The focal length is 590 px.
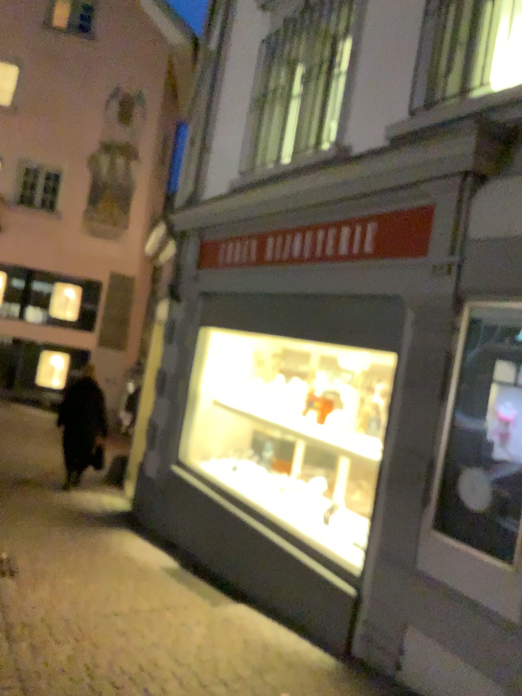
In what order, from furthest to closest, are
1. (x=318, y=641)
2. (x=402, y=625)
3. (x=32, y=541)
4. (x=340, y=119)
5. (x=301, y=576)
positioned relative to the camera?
(x=32, y=541), (x=340, y=119), (x=301, y=576), (x=318, y=641), (x=402, y=625)

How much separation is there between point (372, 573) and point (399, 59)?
2.98 meters

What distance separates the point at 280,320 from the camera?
14.3ft

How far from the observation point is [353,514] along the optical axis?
4160mm

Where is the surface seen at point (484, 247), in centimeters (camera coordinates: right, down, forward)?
(106, -44, 279)

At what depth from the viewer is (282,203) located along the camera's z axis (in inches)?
162

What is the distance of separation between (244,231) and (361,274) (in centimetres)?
159

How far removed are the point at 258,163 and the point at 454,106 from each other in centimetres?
197

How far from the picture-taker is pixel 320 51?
4379mm

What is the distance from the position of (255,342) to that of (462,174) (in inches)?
87.0

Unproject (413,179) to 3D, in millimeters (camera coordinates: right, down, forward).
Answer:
(818, -859, 3137)

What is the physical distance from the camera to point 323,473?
4.55 meters

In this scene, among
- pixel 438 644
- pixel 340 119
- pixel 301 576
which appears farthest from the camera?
pixel 340 119

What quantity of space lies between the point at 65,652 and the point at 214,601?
1.24 m

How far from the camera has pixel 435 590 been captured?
2.76m

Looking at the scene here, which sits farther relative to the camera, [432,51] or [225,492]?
[225,492]

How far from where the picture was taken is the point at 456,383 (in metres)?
2.87

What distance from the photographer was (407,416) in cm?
308

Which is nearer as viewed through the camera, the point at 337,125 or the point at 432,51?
the point at 432,51

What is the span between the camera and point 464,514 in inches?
108

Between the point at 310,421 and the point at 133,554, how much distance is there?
1.77 m

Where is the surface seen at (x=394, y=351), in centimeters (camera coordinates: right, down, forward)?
(75, 6, 330)

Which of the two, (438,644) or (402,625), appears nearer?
(438,644)
